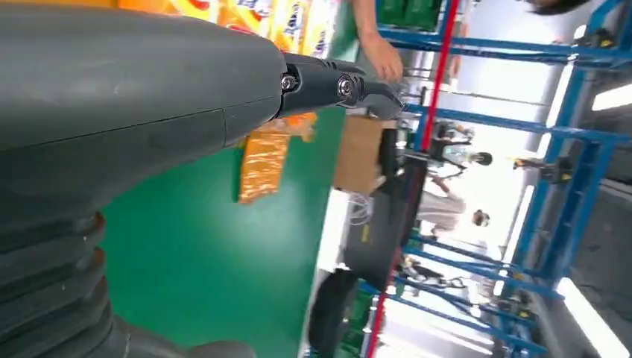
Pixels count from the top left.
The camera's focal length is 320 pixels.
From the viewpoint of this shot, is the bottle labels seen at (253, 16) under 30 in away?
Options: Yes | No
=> Yes
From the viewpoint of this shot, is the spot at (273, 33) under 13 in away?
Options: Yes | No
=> No
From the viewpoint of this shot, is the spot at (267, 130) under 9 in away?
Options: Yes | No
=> No
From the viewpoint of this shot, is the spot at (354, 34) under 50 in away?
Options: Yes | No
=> Yes
